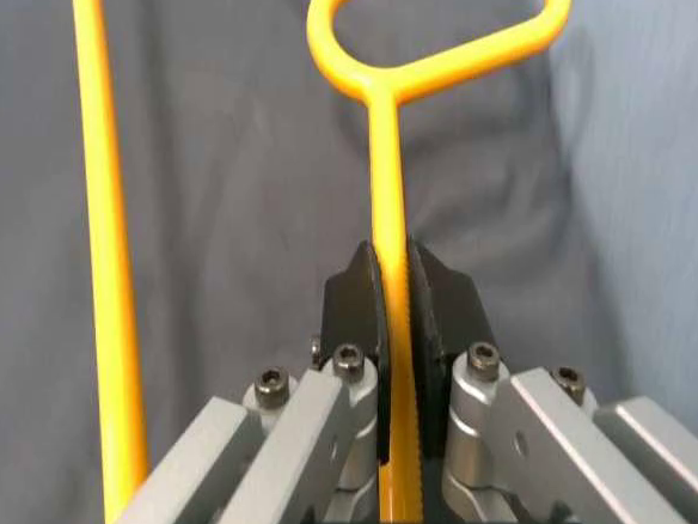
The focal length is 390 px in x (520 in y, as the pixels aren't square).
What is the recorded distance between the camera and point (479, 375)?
8.6 centimetres

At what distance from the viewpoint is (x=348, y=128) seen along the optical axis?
0.721ft

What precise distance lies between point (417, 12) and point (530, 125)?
0.090 meters

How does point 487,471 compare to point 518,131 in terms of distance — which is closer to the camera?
point 487,471

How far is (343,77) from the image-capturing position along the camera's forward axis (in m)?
0.153

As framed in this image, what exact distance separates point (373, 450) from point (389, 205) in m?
0.066

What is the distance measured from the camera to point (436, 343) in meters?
0.095

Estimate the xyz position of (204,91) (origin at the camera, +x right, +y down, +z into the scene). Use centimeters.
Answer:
(-8.1, -7.2, 22.2)

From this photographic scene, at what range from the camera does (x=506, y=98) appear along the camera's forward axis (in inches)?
9.02

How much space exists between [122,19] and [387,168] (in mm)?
196

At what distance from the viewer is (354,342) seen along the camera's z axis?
0.096 metres

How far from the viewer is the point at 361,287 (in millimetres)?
112

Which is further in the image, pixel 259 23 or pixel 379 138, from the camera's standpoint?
pixel 259 23

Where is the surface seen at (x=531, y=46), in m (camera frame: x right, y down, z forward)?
(0.076, -0.067, 0.160)

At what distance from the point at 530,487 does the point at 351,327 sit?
4.8cm

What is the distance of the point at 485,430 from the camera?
8.4cm

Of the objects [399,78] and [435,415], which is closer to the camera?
[435,415]
